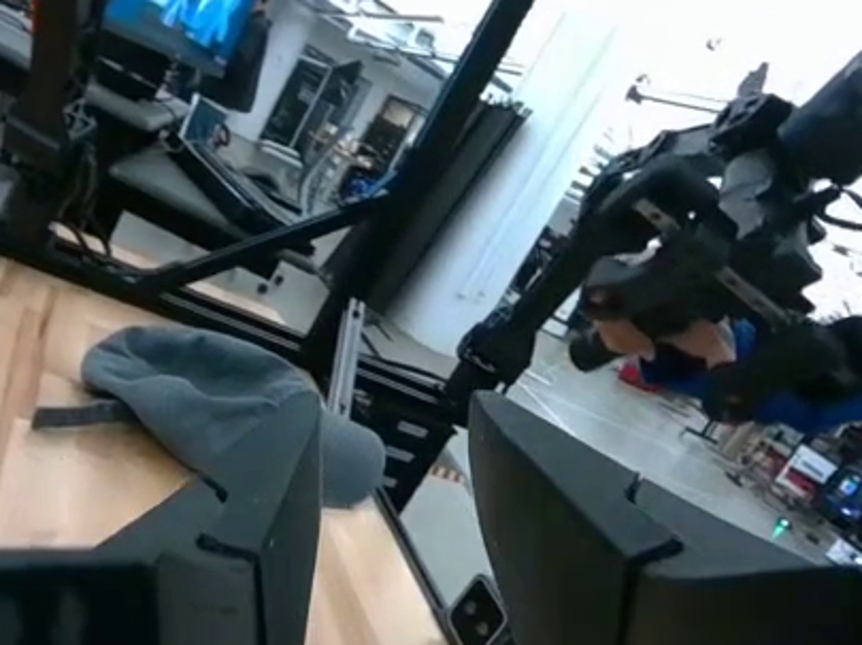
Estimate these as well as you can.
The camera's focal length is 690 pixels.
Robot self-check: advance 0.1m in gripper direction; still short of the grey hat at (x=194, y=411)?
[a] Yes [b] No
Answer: a
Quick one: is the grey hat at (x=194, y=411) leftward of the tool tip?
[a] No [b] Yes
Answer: b
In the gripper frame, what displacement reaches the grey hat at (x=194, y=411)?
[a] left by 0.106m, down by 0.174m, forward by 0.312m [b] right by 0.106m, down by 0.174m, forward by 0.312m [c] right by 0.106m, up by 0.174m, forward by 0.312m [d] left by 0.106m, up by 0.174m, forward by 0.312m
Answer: a
